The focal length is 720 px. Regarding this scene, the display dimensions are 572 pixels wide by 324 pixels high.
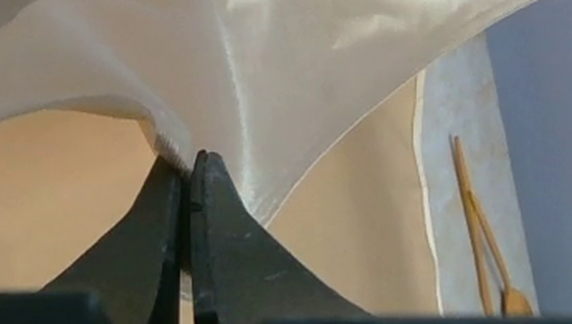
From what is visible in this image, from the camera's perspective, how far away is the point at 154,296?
7.8 cm

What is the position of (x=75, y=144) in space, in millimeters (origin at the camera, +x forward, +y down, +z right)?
(299, -7, -91)

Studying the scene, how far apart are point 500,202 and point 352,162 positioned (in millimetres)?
276

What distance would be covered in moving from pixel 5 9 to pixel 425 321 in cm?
28.5

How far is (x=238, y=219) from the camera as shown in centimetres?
10.7

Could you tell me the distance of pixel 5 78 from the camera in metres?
0.226

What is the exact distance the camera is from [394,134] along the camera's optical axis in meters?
0.565

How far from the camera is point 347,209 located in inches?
19.91

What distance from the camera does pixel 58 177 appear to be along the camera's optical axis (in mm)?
296

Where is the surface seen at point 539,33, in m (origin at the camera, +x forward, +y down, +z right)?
(0.766, -0.134, 0.259)

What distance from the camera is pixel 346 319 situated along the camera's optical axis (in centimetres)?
3.5

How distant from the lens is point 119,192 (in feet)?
1.050

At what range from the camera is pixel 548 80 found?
782mm

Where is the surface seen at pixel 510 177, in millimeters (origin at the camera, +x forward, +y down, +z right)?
(763, 13, 222)
